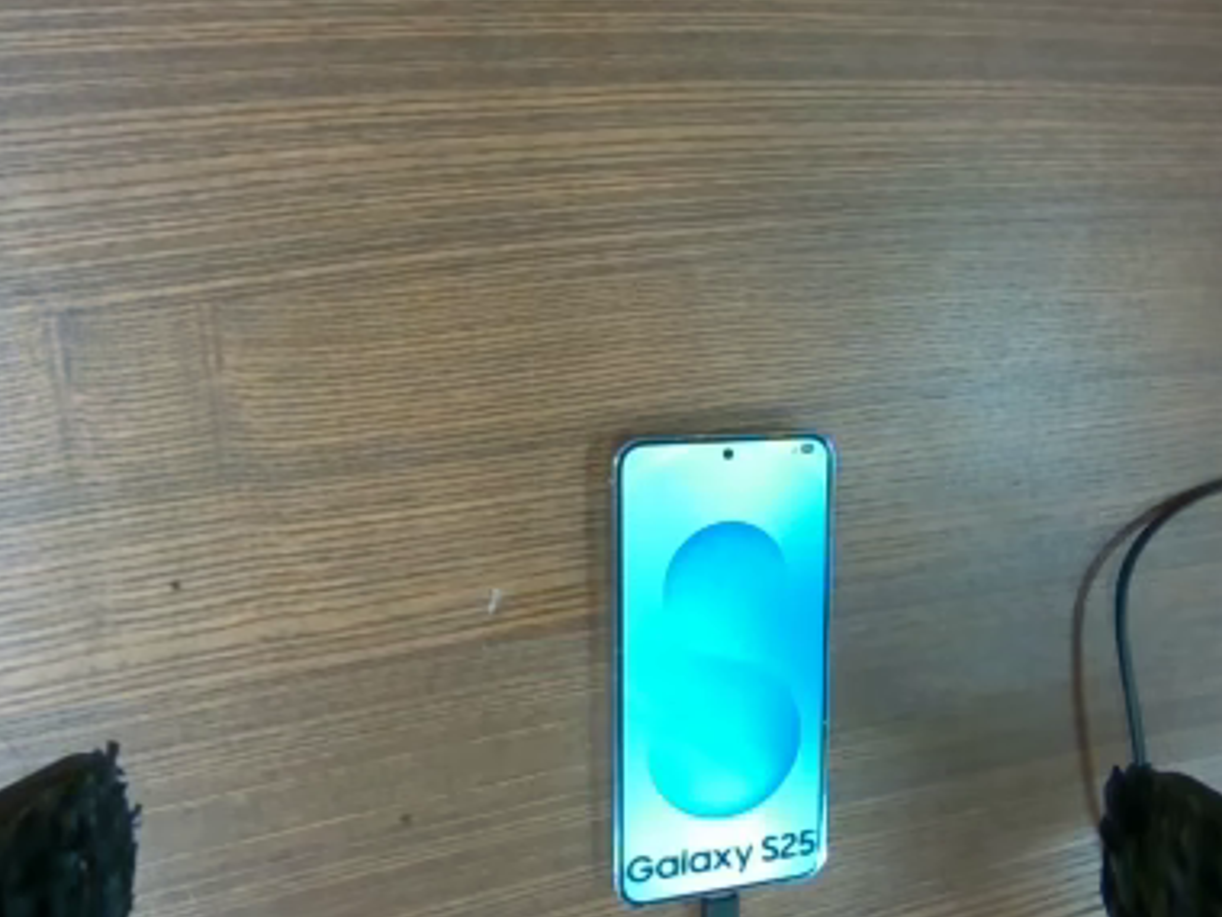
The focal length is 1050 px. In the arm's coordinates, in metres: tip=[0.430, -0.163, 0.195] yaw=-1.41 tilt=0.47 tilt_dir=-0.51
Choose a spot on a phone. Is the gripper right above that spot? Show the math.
Phone: pixel (718, 497)
Where the gripper would land: (410, 506)
Gap right in the picture ≈ 0.089 m
Gap up in the picture ≈ 0.001 m
Picture right, in the arm's axes = (cos(yaw), sin(yaw)) = (cos(-1.41), sin(-1.41)) = (0.160, -0.987)
Picture up, in the arm's axes = (-sin(yaw), cos(yaw)) = (0.987, 0.160)
Move = gap right × picture right + gap up × picture up = 0.089 × (0.160, -0.987) + 0.001 × (0.987, 0.160) = (0.015, -0.088) m
Target = tip + move = (0.430, -0.163) + (0.015, -0.088) = (0.445, -0.251) m
Distance to move = √(0.015² + (-0.088)²) = 0.089 m
Lined up (within 0.02 m)? 0.089 ≥ 0.02, so no
